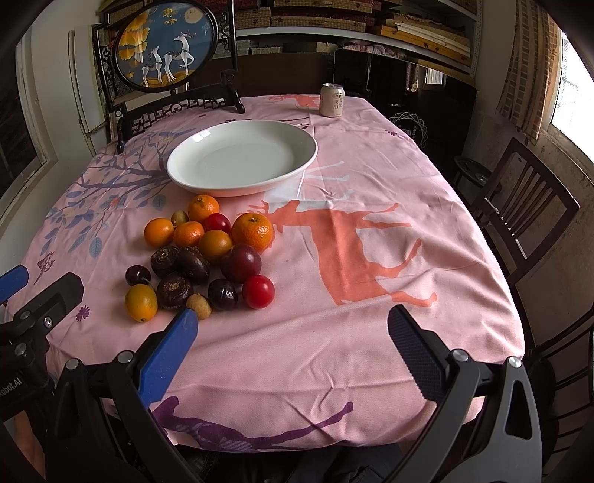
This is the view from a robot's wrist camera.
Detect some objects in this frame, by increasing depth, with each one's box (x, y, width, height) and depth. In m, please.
orange fruit: [125, 284, 33, 38]; 0.178 m
small brown longan: [186, 294, 26, 26]; 0.190 m
red cherry tomato: [242, 275, 33, 34]; 0.198 m
dark brown mushroom: [156, 273, 38, 37]; 0.198 m
dark brown mushroom: [177, 247, 33, 37]; 0.204 m
dark purple plum: [220, 243, 42, 40]; 0.209 m
dark brown mushroom: [150, 245, 29, 33]; 0.218 m
orange fruit: [198, 230, 35, 35]; 0.226 m
orange fruit: [231, 213, 43, 40]; 0.236 m
orange fruit: [173, 221, 32, 26]; 0.236 m
orange fruit: [144, 218, 30, 31]; 0.240 m
red cherry tomato: [202, 213, 30, 21]; 0.253 m
orange fruit: [187, 195, 32, 28]; 0.259 m
white oval plate: [167, 120, 150, 77]; 0.379 m
silver beverage can: [319, 83, 26, 34]; 0.497 m

